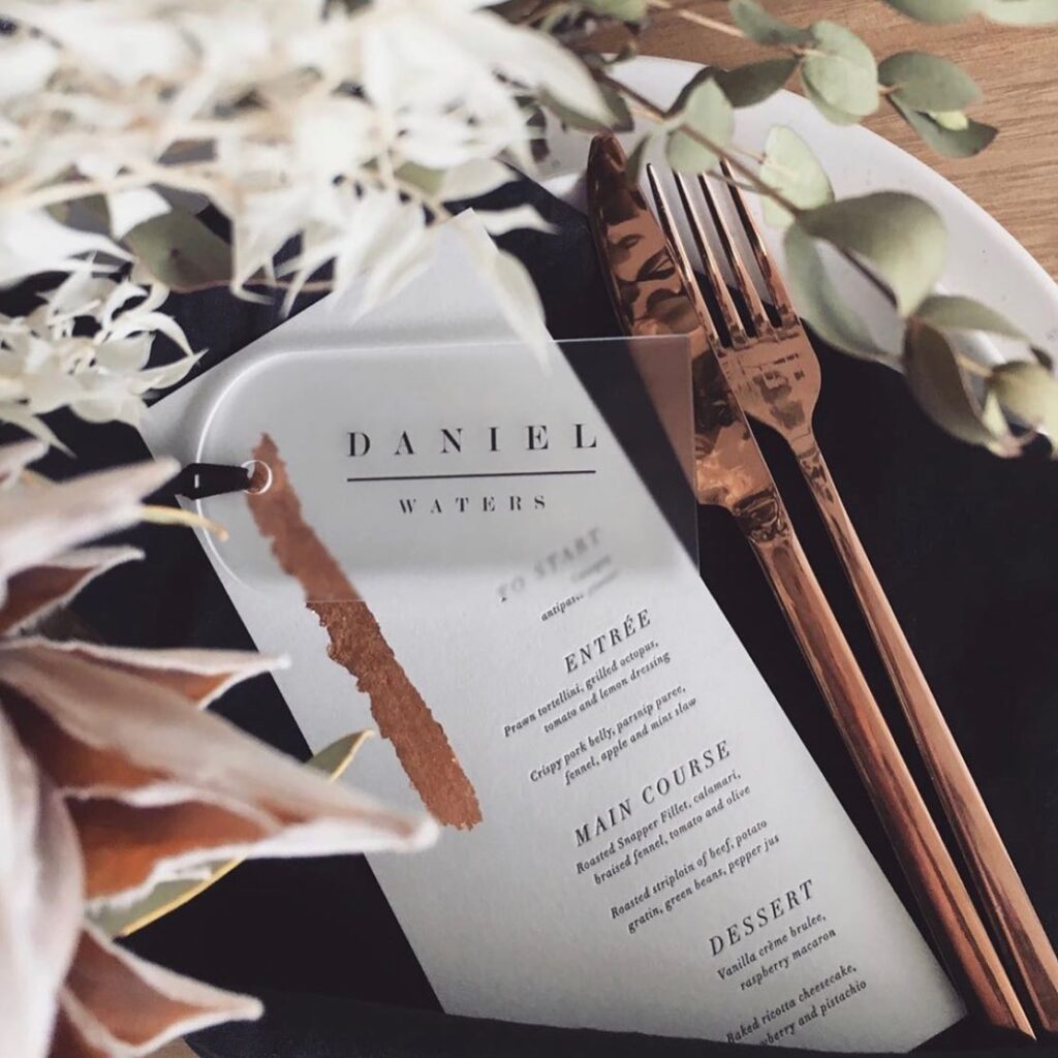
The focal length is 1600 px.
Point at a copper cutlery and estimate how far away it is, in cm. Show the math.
Location: (779, 549)
Endpoints: (595, 143), (1020, 1031)
Apparent span = √((1020 - 595)² + (1031 - 143)²) = 984 px
Actual span ≈ 22.3 cm
Depth = focal length × actual span / apparent span = 1600 × 22.3 / 984 = 36.3 cm
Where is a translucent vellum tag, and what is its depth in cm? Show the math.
Location: (446, 465)
Endpoints: (201, 502), (688, 443)
Apparent span = √((688 - 201)² + (502 - 443)²) = 491 px
Actual span ≈ 11.2 cm
Depth = focal length × actual span / apparent span = 1600 × 11.2 / 491 = 36.5 cm
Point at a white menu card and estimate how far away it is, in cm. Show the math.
Location: (552, 698)
Endpoints: (278, 331), (825, 1048)
Apparent span = √((825 - 278)² + (1048 - 331)²) = 902 px
Actual span ≈ 20.6 cm
Depth = focal length × actual span / apparent span = 1600 × 20.6 / 902 = 36.5 cm
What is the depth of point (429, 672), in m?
0.37
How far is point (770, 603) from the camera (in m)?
0.37
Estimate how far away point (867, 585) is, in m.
0.37
